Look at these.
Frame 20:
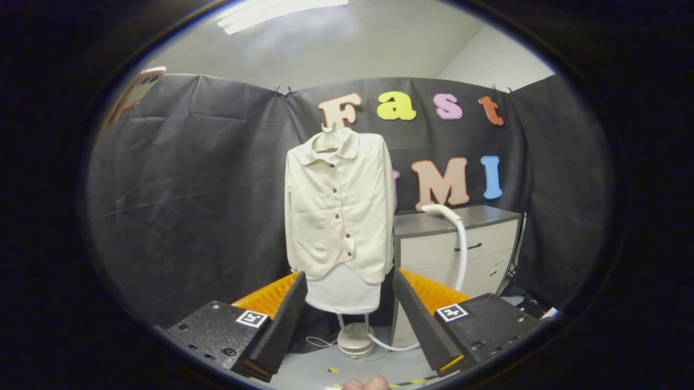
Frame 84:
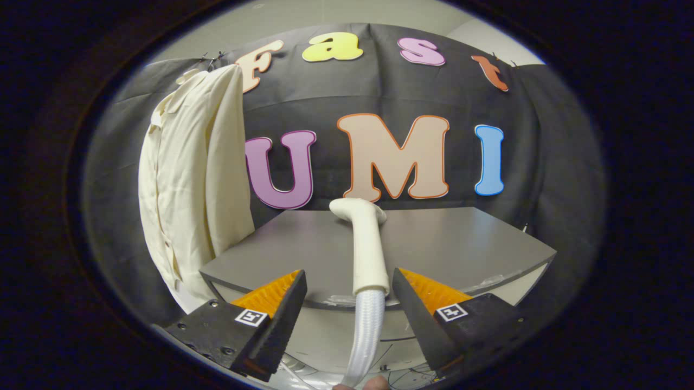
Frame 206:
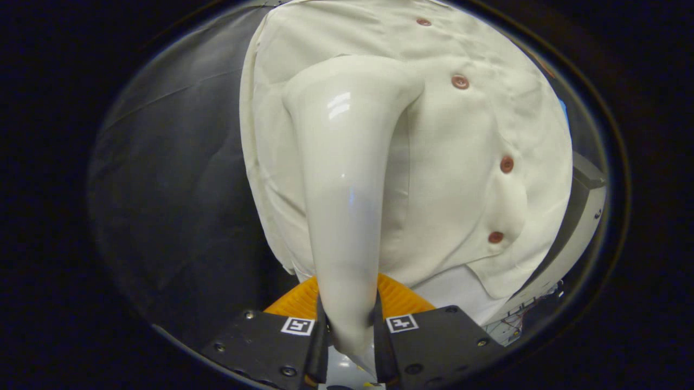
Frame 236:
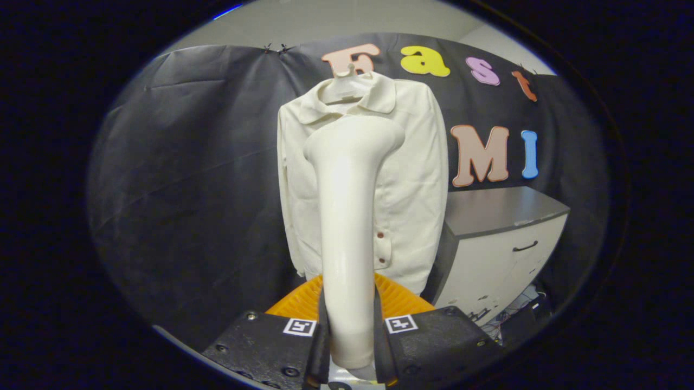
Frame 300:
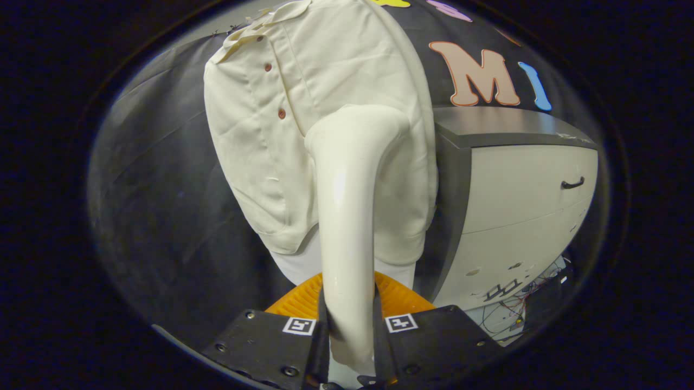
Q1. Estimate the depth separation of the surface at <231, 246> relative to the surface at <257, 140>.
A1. 20.9 centimetres

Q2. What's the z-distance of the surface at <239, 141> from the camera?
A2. 23.4 centimetres

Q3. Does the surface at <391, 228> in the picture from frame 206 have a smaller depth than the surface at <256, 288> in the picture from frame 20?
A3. Yes

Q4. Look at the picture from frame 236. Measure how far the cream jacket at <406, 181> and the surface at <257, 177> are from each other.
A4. 45.1 centimetres

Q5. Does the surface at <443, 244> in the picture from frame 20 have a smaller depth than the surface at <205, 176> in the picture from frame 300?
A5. No

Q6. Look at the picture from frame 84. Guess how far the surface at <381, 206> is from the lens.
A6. 60.0 centimetres

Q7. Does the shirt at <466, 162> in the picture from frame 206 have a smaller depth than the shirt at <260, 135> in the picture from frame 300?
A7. Yes

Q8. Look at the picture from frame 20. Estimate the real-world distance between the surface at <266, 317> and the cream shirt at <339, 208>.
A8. 57.4 centimetres

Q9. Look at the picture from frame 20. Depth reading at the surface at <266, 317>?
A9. 6.6 centimetres

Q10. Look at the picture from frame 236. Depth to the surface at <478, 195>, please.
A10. 50.7 centimetres

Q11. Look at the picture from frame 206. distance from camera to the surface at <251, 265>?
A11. 33.3 centimetres

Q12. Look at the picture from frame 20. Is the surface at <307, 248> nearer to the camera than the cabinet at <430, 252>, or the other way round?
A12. The cabinet at <430, 252>

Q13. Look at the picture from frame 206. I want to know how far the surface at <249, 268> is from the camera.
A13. 32.9 centimetres

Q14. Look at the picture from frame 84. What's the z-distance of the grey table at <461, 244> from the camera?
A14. 23.1 centimetres

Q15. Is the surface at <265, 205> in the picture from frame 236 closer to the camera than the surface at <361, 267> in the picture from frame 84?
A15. No

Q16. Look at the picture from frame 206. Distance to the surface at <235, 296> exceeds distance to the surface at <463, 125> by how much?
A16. 16.6 centimetres

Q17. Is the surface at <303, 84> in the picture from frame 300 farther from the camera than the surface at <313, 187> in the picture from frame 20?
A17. No

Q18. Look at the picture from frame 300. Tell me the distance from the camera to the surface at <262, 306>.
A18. 50.2 centimetres

